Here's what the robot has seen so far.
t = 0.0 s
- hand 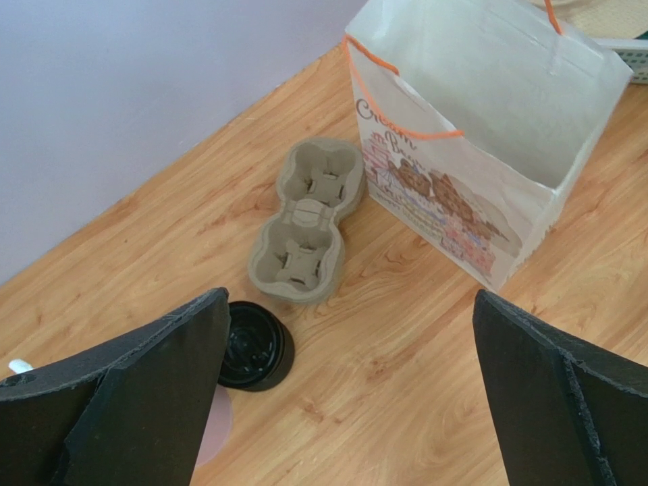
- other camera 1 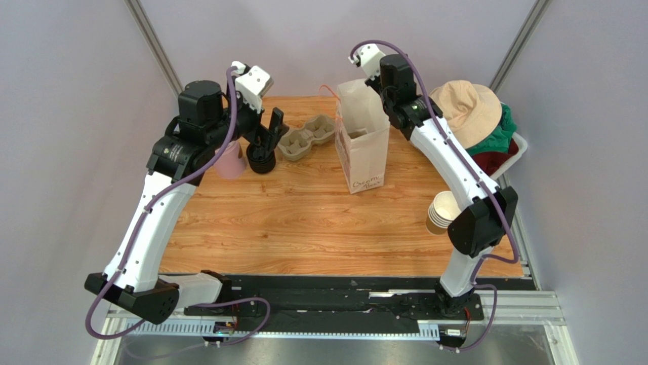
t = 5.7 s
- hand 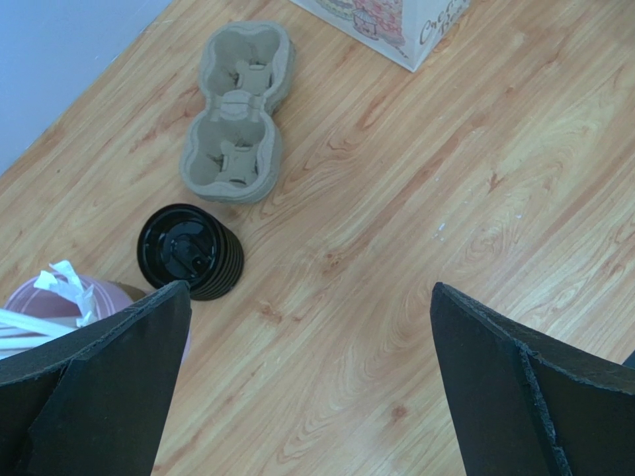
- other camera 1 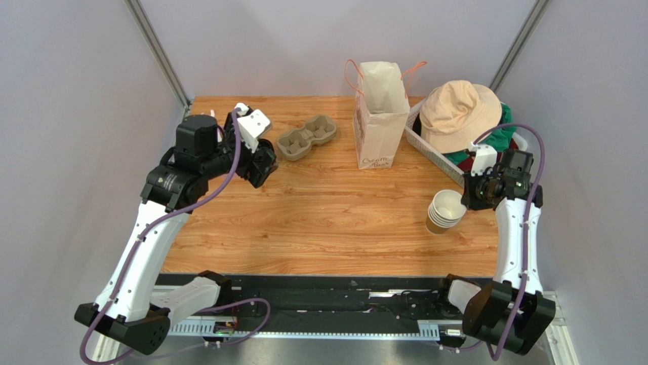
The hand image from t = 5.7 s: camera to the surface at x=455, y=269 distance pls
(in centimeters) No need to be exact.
45 cm
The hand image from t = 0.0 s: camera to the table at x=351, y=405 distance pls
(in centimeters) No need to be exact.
50 cm
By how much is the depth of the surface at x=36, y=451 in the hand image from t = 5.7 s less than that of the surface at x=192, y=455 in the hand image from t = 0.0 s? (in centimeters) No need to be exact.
5 cm
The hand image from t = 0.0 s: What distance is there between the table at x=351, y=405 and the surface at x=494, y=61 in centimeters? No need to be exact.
39 cm
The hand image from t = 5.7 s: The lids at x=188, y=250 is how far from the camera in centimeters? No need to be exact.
43 cm
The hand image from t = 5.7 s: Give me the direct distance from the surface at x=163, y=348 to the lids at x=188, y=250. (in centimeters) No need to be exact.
32 cm
